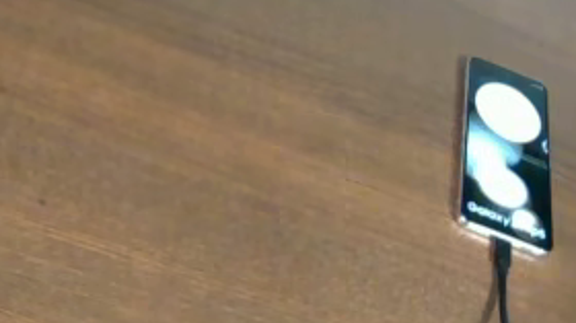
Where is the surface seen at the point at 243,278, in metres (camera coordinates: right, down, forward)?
(-0.026, 0.068, 0.386)

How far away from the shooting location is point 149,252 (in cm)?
37.5

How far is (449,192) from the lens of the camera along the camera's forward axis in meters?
0.483

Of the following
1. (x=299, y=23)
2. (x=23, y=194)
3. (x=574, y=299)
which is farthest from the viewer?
(x=299, y=23)

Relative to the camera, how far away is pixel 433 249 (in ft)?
1.470

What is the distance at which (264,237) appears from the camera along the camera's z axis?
0.407m

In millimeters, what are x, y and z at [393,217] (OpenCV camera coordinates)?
(69, 37, 452)

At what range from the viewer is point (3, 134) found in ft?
1.251

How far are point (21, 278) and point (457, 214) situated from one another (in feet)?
0.949

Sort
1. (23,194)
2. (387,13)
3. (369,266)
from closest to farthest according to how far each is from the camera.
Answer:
(23,194) < (369,266) < (387,13)

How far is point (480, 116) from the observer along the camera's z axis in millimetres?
529

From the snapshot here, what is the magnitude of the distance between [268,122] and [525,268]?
0.657ft

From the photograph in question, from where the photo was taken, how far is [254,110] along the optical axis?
18.15 inches

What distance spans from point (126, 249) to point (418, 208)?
0.203m

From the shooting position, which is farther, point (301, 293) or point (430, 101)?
point (430, 101)

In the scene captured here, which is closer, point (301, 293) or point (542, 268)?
point (301, 293)

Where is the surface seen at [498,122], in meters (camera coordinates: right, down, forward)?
(0.159, -0.029, 0.531)

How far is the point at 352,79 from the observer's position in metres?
0.512

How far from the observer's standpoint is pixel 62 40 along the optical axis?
0.435 meters

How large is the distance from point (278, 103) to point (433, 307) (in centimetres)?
17.0

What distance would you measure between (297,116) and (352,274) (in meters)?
0.120

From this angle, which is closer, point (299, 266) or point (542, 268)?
point (299, 266)

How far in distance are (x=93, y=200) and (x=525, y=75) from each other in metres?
0.386
